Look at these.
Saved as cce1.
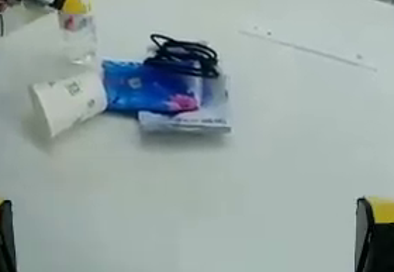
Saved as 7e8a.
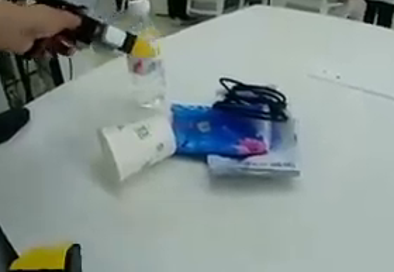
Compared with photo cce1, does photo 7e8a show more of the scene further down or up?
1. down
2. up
2
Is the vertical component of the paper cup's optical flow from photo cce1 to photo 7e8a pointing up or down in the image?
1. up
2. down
2
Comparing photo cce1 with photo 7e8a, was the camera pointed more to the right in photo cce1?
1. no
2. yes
2
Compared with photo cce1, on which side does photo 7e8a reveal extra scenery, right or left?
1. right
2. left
2
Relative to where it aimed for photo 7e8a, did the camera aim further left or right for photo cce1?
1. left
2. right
2
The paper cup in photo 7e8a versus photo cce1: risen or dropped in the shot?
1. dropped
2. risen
1
